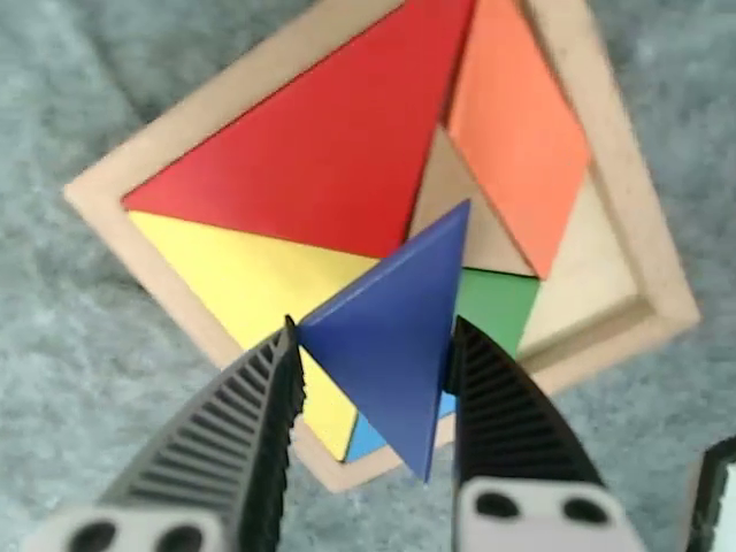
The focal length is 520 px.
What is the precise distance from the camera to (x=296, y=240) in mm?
120

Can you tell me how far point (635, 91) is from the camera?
0.113 metres

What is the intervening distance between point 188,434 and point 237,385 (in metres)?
0.014

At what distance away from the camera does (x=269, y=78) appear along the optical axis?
0.104m

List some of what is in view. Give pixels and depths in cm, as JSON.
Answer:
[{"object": "tray floor", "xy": [587, 270], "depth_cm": 12.8}, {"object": "orange parallelogram", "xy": [518, 128], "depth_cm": 10.9}, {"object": "dark blue triangle", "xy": [391, 334], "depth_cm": 11.5}, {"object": "large red triangle", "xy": [323, 138], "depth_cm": 10.9}, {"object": "yellow triangle", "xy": [243, 277], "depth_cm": 12.4}, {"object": "square wooden tray", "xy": [98, 190], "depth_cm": 11.2}]

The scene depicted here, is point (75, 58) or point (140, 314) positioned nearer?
point (75, 58)

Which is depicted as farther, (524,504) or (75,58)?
(75,58)

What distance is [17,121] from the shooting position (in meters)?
0.116

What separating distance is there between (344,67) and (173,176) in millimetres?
43

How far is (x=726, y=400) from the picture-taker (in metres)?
0.152

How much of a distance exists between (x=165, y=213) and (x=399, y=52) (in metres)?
0.061

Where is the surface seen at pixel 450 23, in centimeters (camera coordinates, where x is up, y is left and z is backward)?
(4.6, -1.8, -9.8)

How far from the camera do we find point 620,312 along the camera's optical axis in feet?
0.440

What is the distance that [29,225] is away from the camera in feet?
0.406

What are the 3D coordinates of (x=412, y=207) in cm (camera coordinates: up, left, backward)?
(1.4, -1.3, -11.6)

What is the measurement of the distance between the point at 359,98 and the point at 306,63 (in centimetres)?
1.2

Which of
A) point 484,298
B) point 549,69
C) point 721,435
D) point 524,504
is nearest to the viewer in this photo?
point 524,504

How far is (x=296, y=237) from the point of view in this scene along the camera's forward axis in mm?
120
